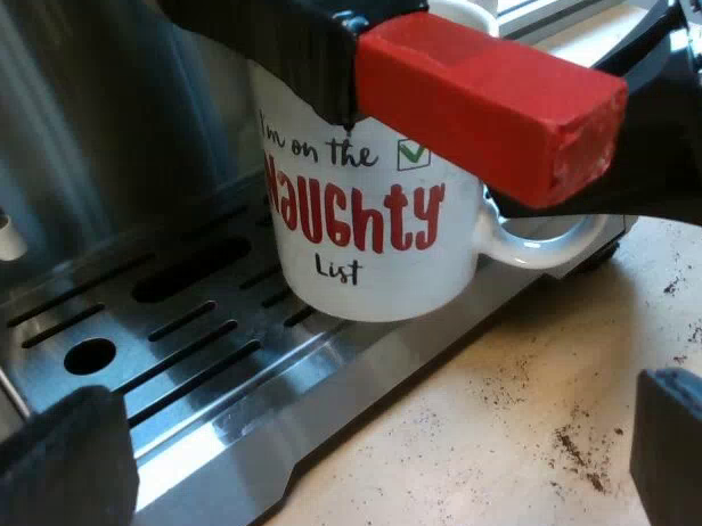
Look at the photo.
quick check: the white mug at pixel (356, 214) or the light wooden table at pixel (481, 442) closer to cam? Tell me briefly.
The white mug is closer.
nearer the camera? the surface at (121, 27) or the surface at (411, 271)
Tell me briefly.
Going with the surface at (411, 271).
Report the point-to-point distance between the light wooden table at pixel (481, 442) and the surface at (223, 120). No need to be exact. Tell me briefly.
Roughly 7 inches.
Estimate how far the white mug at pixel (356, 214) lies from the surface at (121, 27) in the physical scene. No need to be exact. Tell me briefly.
~5 inches
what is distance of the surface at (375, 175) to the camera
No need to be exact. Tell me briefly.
About 8 inches.
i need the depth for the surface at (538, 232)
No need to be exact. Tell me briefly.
Maybe 12 inches.
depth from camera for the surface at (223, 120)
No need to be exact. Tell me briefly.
Depth: 13 inches.
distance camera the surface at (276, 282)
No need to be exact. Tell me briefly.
The surface at (276, 282) sits about 11 inches away.
